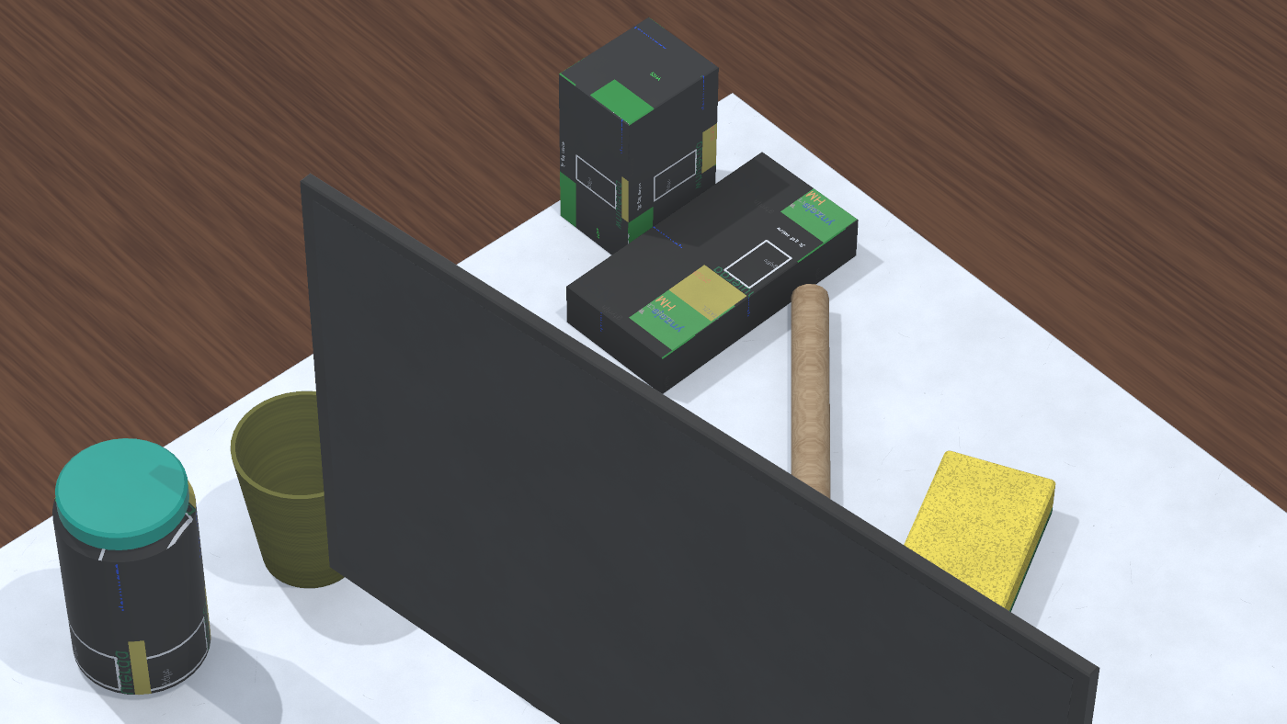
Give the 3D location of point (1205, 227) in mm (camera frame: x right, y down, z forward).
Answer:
(524, -126, 3806)

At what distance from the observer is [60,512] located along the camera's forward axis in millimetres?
2390

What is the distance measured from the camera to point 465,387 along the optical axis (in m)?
2.179

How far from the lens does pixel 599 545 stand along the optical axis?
7.154 ft

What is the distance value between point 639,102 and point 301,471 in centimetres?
33.2

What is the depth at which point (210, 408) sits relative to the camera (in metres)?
3.643

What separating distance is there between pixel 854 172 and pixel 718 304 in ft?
3.967

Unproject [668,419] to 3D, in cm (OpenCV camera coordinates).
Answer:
(1.3, 2.9, 206.4)

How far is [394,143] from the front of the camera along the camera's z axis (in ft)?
12.713

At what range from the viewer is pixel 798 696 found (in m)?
2.134

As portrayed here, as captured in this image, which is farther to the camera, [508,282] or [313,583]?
[508,282]

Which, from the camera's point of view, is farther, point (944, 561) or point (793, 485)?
point (944, 561)

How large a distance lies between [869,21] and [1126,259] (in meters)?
0.395

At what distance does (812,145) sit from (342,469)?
63.39 inches

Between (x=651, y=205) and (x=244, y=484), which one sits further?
(x=651, y=205)

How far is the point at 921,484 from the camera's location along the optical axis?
260.4 cm

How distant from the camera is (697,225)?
2711 millimetres
